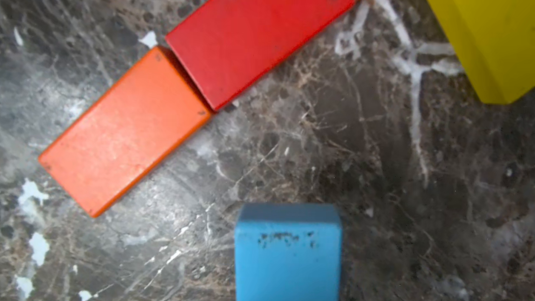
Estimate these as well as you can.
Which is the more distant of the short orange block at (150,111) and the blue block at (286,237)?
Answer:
short orange block
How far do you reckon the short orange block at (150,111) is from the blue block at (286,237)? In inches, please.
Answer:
2.6
